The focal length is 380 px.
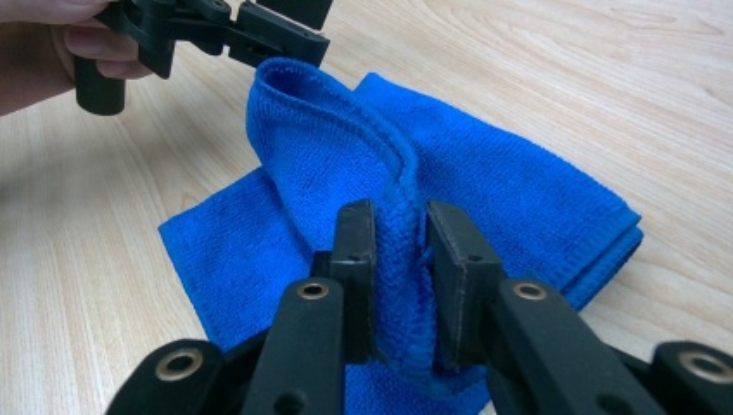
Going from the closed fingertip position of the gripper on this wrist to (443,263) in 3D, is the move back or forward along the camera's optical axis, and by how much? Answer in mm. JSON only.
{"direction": "back", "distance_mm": 28}

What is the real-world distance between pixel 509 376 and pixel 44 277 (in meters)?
0.24

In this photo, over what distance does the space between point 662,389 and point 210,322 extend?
0.14 m

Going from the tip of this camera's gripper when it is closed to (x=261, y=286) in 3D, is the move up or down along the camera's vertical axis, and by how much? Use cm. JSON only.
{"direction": "down", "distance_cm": 2.4}

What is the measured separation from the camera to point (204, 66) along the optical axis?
31.0cm

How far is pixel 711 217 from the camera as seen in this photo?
0.14m

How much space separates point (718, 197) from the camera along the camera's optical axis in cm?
14.9

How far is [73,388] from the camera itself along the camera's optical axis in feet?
0.52

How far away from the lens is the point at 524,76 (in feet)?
0.72

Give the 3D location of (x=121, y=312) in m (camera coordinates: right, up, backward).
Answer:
(-0.115, -0.050, -0.176)

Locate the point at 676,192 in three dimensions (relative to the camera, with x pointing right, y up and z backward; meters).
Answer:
(0.128, 0.006, -0.154)

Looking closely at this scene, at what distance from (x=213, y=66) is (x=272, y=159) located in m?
0.20

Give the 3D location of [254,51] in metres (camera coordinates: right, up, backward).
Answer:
(-0.048, 0.067, -0.161)

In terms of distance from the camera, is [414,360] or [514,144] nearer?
[414,360]

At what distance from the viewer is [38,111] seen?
1.068ft

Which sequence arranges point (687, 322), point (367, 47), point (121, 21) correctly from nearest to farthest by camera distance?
point (687, 322) → point (121, 21) → point (367, 47)

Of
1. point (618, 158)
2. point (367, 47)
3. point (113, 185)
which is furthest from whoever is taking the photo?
point (367, 47)

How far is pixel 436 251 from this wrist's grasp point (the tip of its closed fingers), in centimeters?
2.4

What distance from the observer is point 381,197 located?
0.12m

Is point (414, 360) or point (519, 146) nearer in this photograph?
point (414, 360)

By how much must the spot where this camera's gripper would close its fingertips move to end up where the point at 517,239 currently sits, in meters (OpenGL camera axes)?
(0.037, -0.003, -0.001)

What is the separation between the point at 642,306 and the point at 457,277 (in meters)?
0.10

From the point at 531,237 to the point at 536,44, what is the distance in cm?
17.7

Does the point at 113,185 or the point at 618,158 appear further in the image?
the point at 113,185

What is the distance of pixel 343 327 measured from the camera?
6.0 centimetres

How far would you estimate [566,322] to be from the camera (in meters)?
0.06

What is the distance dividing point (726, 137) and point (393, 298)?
178 mm
